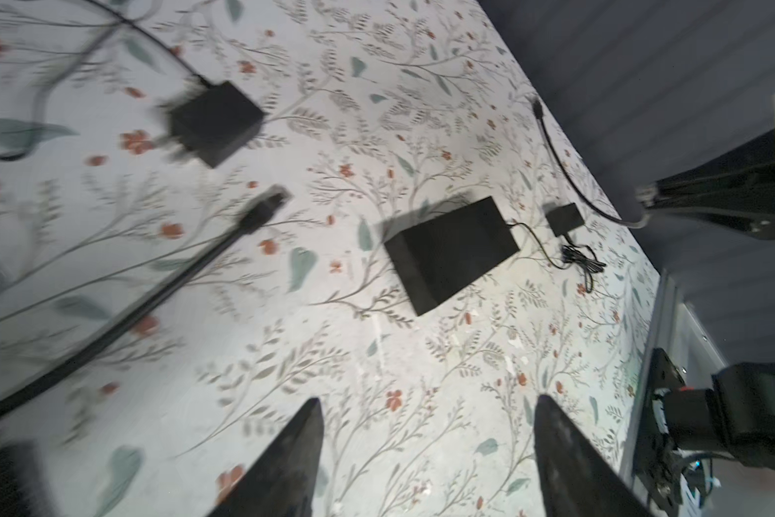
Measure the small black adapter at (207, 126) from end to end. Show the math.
Physical size ≈ 5.2 cm
Edge pixels: (184, 146), (246, 96)
Size in pixels = √((246 - 184)² + (146 - 96)²) = 80 px
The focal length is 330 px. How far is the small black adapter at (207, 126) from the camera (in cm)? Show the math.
Depth = focal length · physical size / size in pixels = 330 · 5.2 / 80 = 21.4 cm
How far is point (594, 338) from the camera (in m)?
0.426
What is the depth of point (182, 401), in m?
0.178
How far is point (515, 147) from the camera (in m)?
0.499
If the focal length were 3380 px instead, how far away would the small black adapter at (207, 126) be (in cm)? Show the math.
Depth = focal length · physical size / size in pixels = 3380 · 5.2 / 80 = 219.7 cm
